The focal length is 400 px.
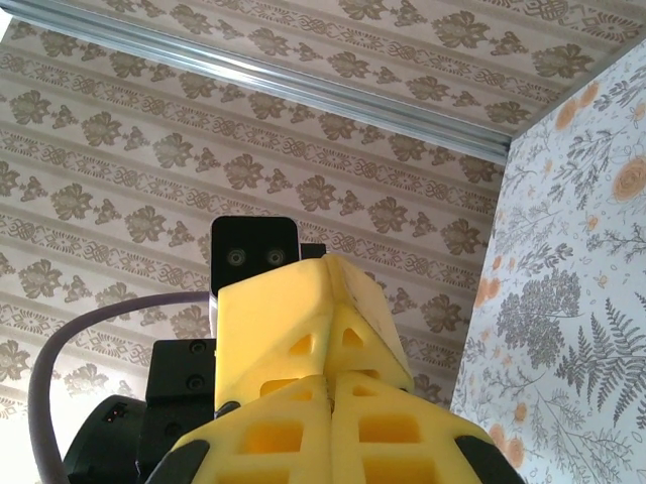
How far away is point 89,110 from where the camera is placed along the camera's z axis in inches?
28.35

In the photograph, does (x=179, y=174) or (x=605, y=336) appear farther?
(x=179, y=174)

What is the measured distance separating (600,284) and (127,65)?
820mm

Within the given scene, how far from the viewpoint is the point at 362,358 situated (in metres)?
0.09

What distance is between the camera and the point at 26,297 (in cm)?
66.8

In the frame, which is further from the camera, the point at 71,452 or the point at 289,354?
the point at 71,452

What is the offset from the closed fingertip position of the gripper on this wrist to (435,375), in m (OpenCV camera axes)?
(0.186, 0.193, 0.578)

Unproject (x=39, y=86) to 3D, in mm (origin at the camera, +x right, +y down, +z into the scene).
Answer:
(-532, -289, 724)

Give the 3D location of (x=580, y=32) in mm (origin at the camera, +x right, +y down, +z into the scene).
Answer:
(297, -243, 453)

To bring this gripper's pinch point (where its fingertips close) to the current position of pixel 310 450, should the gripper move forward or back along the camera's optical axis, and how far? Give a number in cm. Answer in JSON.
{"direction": "back", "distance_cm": 3.3}

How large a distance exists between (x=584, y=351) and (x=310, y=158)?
1.705ft

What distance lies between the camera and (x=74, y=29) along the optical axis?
725 millimetres

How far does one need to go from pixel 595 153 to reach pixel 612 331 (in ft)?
0.64

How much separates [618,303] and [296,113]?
22.96 inches

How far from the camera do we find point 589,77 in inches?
18.85

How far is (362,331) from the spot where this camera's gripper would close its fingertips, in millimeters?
17

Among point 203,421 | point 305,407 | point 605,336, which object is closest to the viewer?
point 305,407

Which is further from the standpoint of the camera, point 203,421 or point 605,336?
point 605,336

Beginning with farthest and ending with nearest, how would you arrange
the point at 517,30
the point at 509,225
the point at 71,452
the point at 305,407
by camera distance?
the point at 509,225 > the point at 517,30 > the point at 71,452 > the point at 305,407

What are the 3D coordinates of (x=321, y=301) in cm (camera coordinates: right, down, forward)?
(-0.1, 1.3, 8.6)

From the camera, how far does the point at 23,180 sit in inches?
27.41

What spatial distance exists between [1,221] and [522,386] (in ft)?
2.78

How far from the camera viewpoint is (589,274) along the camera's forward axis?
1.197 ft

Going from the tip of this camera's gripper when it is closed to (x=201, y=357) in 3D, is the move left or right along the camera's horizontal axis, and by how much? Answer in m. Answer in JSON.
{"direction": "left", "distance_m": 0.050}

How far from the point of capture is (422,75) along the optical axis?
2.018 ft

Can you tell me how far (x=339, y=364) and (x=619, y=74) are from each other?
485 millimetres

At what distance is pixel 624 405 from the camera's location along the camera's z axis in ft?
0.94
